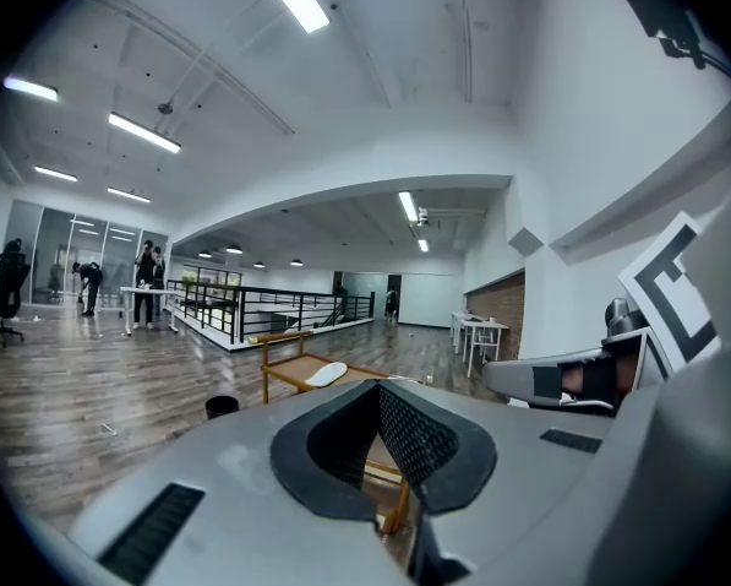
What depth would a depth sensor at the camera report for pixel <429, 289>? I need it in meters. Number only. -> 5.99
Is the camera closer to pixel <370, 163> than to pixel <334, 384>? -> nope
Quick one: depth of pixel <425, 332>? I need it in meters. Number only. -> 5.71
